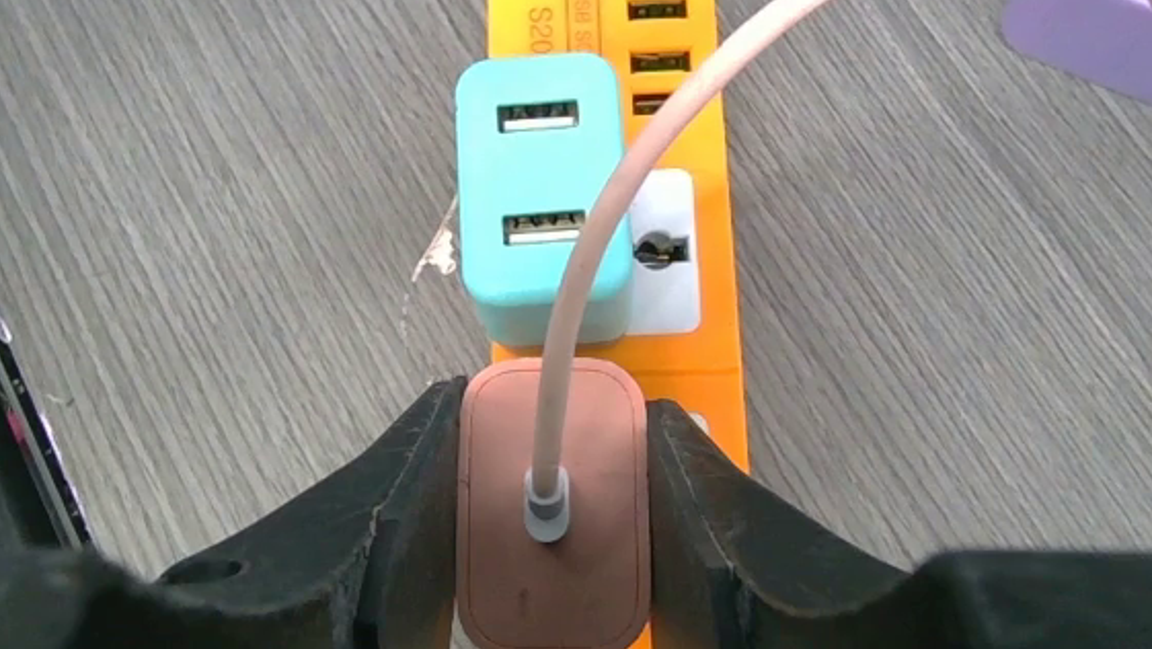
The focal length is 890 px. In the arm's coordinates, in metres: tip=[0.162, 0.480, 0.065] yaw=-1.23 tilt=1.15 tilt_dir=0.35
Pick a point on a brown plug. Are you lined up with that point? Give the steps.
Brown plug: at (551, 598)
Going straight down, the gripper lands at: (553, 415)
Error right in the picture ~ 0.000 m
Error up in the picture ~ -0.029 m
Picture right, in the arm's axes = (cos(yaw), sin(yaw)) = (cos(-1.23), sin(-1.23)) = (0.334, -0.942)
Picture up, in the arm's axes = (-sin(yaw), cos(yaw)) = (0.942, 0.334)
Move = error right * picture right + error up * picture up = 0.000 * (0.334, -0.942) + (-0.029) * (0.942, 0.334) = (-0.027, -0.010) m
Goal = tip + move = (0.162, 0.480) + (-0.027, -0.010) = (0.135, 0.470) m
Distance to move = sqrt((-0.027)**2 + (-0.010)**2) = 0.029 m
Lined up (within 0.02 m)? 0.029 >= 0.02, so no
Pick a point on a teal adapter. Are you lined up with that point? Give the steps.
Teal adapter: at (539, 101)
Going straight down, the gripper lands at: (553, 415)
Error right in the picture ~ -0.001 m
Error up in the picture ~ 0.044 m
Picture right, in the arm's axes = (cos(yaw), sin(yaw)) = (cos(-1.23), sin(-1.23)) = (0.334, -0.942)
Picture up, in the arm's axes = (-sin(yaw), cos(yaw)) = (0.942, 0.334)
Move = error right * picture right + error up * picture up = -0.001 * (0.334, -0.942) + 0.044 * (0.942, 0.334) = (0.041, 0.016) m
Goal = tip + move = (0.162, 0.480) + (0.041, 0.016) = (0.203, 0.496) m
Distance to move = sqrt(0.041**2 + 0.016**2) = 0.044 m
Lined up (within 0.02 m)? 0.044 >= 0.02, so no
